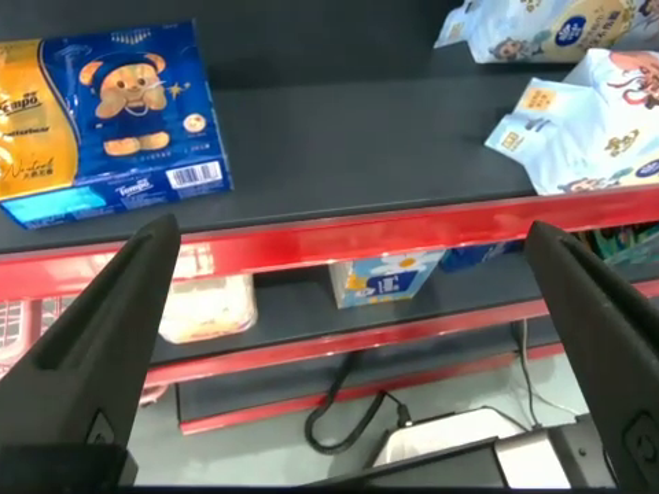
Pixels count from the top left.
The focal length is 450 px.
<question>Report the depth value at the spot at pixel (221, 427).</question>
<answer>46 inches</answer>
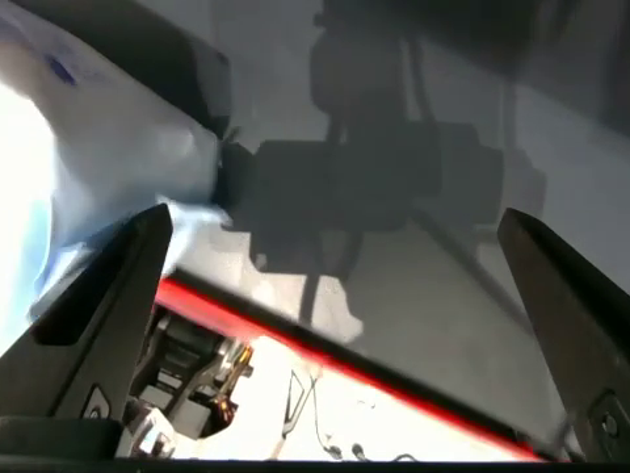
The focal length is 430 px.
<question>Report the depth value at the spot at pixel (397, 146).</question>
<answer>7 inches</answer>
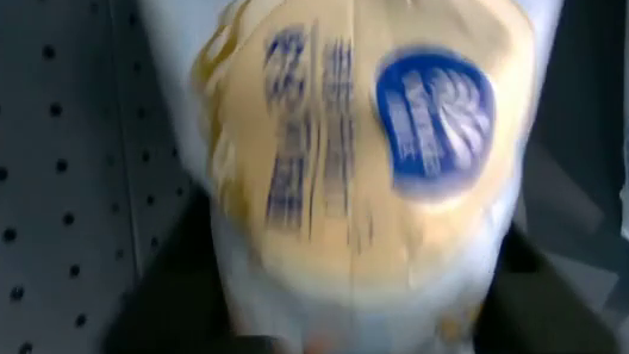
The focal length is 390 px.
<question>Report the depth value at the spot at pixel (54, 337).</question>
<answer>7 inches</answer>
